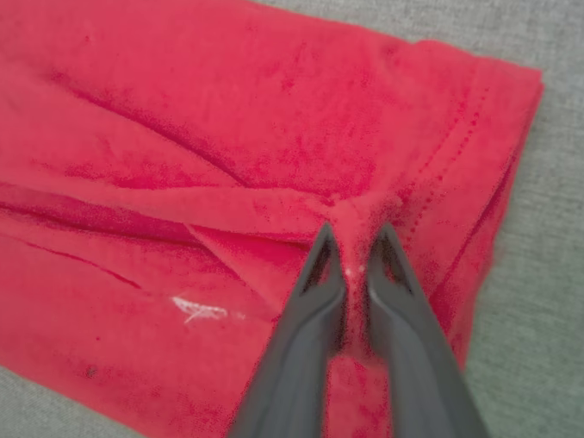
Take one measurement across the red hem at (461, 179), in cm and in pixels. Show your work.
True size ≈ 5.7 cm
Edges: (423, 255), (520, 66)
Size in pixels = √((520 - 423)² + (255 - 66)²) = 212 px
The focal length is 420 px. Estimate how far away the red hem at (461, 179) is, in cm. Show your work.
Distance from the camera = focal length · true size / size in pixels = 420 · 5.7 / 212 = 11.3 cm
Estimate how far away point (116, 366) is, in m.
0.141
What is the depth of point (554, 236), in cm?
11.7
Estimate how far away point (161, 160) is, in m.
0.137
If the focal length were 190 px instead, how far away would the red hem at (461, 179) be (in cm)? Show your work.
Distance from the camera = focal length · true size / size in pixels = 190 · 5.7 / 212 = 5.1 cm
